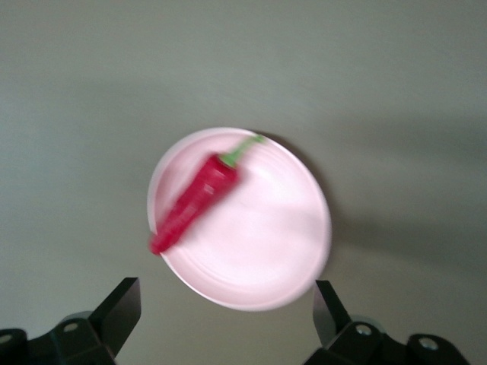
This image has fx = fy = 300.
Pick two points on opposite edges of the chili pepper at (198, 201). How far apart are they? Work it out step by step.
Real span ~ 15.1 cm
Endpoints: (163, 252), (241, 142)
Span in pixels = sqrt((241 - 163)**2 + (252 - 142)**2) = 135 px
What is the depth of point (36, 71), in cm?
37.4
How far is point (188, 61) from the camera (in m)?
0.309
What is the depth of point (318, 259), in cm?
29.4
